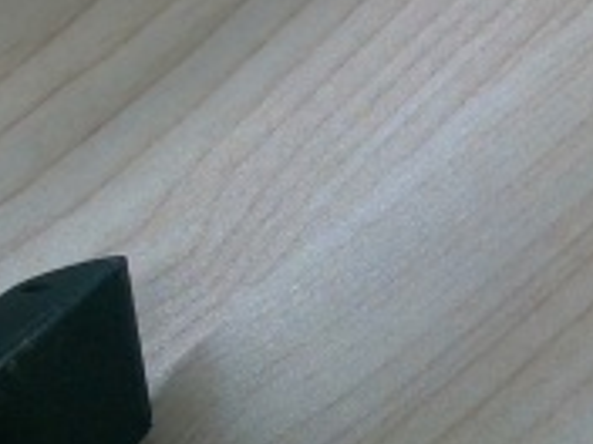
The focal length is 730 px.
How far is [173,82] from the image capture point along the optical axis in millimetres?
139

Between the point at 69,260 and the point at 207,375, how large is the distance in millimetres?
31

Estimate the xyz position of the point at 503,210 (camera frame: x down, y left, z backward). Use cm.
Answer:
(-0.2, -3.4, -11.6)

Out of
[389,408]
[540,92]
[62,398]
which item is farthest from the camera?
[540,92]

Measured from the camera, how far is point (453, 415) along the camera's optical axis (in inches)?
3.97

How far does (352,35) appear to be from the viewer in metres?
0.139

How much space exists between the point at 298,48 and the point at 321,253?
0.043 m

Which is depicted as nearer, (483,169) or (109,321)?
(109,321)

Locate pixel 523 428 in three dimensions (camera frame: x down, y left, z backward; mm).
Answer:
(29, -32, -98)

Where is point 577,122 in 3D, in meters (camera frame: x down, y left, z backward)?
(-0.018, -0.049, -0.122)

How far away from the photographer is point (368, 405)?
10.4 centimetres

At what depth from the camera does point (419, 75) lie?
13.3cm

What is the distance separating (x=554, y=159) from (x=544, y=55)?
23 mm

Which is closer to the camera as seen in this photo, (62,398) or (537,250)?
(62,398)

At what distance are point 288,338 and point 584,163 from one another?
0.187 feet

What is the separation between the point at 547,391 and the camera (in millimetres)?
100

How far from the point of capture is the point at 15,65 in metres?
0.146

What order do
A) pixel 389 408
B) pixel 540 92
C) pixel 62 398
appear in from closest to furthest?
pixel 62 398
pixel 389 408
pixel 540 92

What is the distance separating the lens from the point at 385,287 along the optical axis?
0.113 metres

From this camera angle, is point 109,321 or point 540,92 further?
point 540,92

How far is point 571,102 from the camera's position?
0.409 ft

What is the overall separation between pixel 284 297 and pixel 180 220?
0.023 m

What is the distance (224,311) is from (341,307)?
1.8 centimetres
